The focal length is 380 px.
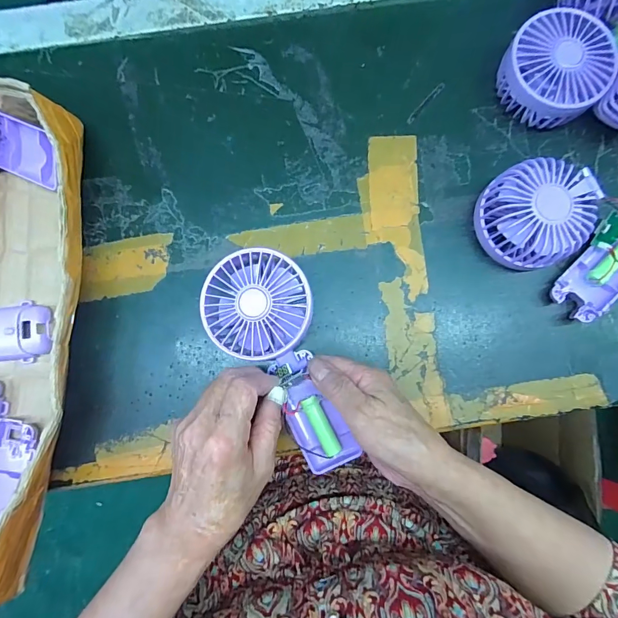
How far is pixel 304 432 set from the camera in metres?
0.303

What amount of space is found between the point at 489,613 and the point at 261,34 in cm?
48.2

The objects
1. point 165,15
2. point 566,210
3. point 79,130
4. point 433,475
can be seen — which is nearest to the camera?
point 433,475

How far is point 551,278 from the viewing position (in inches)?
13.19

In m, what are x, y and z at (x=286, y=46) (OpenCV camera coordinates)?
(-0.021, -0.247, 0.363)

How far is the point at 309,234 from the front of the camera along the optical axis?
0.341 m

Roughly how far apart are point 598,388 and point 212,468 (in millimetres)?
327

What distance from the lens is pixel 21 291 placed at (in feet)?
1.079

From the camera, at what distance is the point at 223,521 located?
23.9 cm

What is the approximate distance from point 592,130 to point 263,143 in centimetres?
30.6

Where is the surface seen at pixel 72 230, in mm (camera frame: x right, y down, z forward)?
(-181, -60, 291)

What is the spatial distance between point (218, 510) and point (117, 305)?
199 mm

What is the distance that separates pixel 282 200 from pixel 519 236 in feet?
0.661

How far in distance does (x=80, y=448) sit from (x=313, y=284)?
24.8 centimetres

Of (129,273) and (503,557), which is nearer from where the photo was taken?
(503,557)

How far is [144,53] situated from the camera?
362mm

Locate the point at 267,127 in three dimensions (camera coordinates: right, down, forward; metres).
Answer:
(-0.038, -0.166, 0.354)

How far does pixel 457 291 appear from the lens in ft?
1.098

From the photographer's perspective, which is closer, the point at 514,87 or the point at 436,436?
the point at 436,436

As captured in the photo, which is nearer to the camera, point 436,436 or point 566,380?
point 436,436

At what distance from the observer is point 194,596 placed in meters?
0.321

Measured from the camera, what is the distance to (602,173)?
0.350 m

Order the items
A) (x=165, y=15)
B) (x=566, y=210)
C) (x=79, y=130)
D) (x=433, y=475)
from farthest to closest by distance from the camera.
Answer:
(x=165, y=15)
(x=79, y=130)
(x=566, y=210)
(x=433, y=475)
